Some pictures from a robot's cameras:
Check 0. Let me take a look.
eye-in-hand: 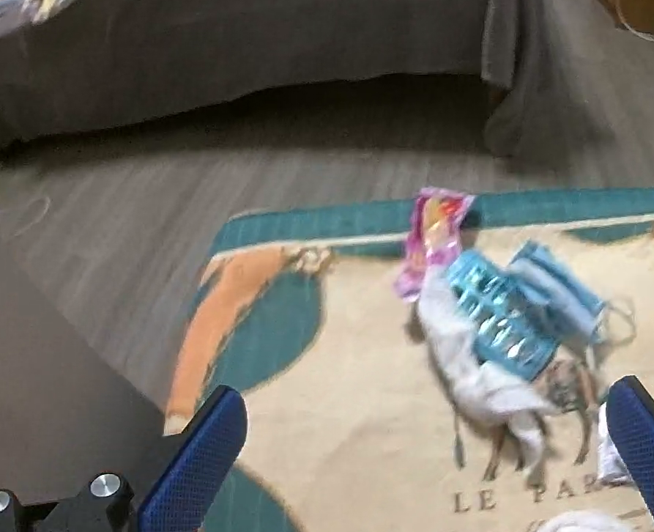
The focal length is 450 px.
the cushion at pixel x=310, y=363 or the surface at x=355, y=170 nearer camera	the cushion at pixel x=310, y=363
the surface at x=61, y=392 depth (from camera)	288mm
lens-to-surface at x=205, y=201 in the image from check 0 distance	879mm
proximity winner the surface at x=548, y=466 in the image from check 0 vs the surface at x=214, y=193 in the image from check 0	the surface at x=548, y=466 in the image from check 0
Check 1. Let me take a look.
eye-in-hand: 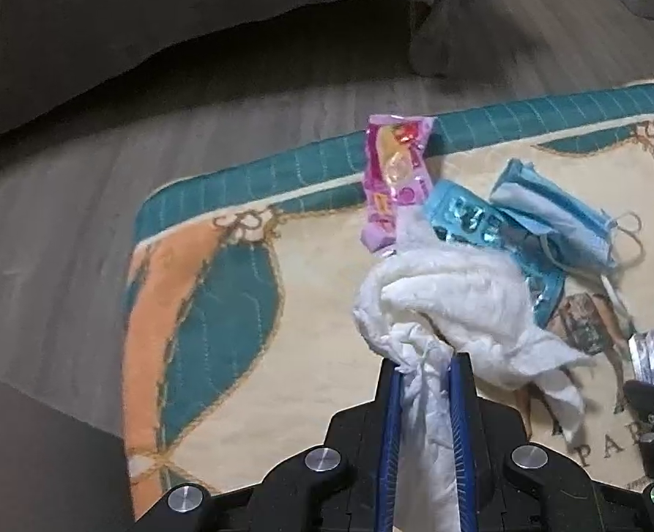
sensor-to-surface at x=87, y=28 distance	726mm
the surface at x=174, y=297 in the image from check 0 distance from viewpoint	724mm
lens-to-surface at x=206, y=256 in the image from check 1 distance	306mm
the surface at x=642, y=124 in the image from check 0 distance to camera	803mm
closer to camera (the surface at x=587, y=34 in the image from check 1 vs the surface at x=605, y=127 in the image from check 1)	the surface at x=605, y=127 in the image from check 1
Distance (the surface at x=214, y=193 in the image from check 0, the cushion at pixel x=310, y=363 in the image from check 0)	641mm
